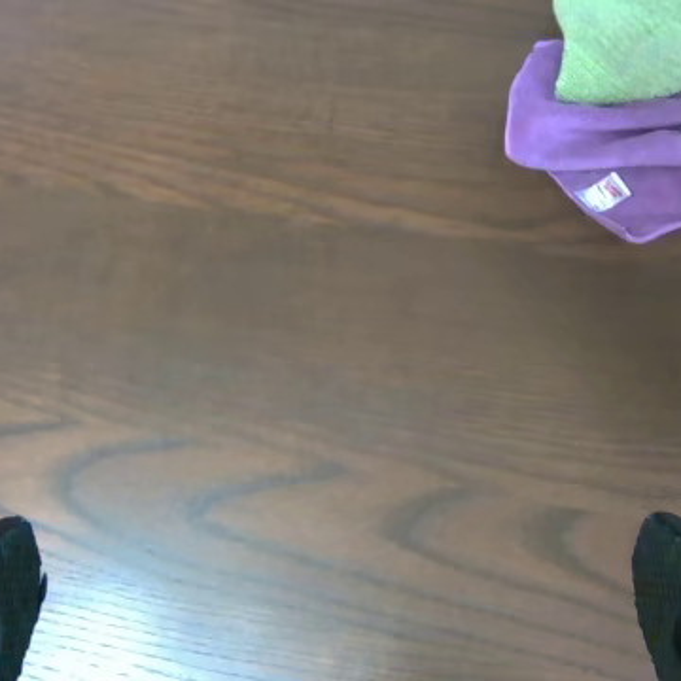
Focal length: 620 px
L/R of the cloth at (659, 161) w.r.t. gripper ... Right.
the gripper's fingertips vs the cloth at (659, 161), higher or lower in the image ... Lower.
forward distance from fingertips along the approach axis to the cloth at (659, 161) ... 37.5 cm.
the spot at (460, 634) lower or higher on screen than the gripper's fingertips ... Lower.
